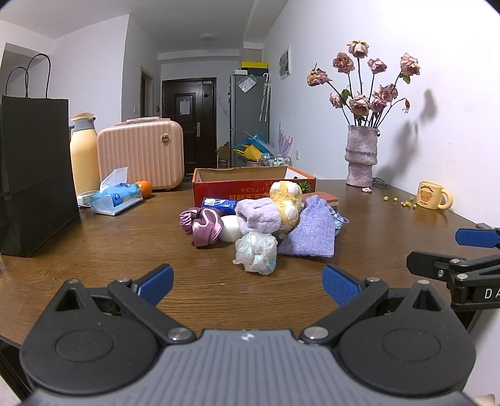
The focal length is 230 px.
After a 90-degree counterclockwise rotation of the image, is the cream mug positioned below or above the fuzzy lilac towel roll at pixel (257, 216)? Above.
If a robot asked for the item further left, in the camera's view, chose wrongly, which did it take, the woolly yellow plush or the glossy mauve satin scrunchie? The woolly yellow plush.
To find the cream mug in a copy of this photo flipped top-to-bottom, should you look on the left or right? Right.
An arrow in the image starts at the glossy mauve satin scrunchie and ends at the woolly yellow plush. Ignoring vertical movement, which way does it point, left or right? Right.
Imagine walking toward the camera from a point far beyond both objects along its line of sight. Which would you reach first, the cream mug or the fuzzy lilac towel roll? The cream mug.
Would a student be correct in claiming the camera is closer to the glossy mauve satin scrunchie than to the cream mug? Yes.
